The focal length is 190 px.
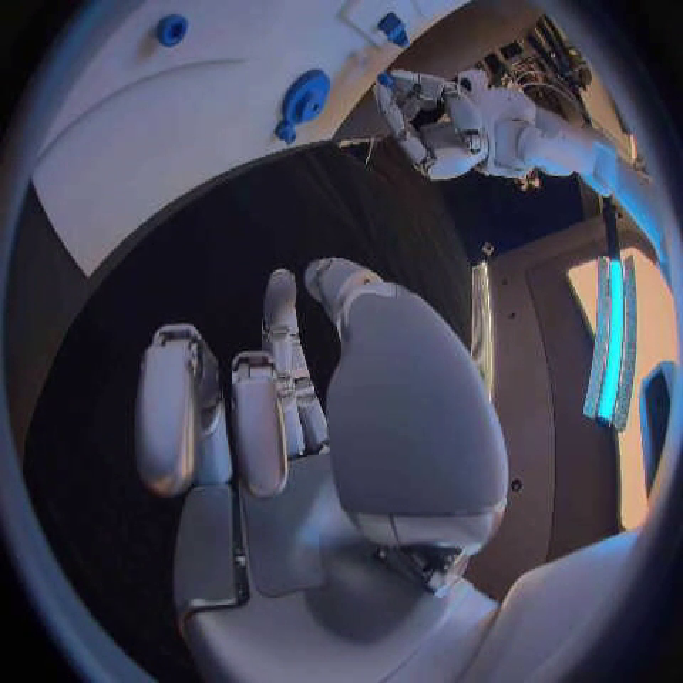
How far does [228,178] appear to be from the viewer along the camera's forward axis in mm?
171

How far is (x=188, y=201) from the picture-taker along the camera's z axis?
0.477ft

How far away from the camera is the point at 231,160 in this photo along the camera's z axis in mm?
154

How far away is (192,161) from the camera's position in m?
0.111

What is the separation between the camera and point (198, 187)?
144mm

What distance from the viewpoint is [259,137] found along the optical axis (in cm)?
15.8

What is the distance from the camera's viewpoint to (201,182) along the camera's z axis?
0.142 meters
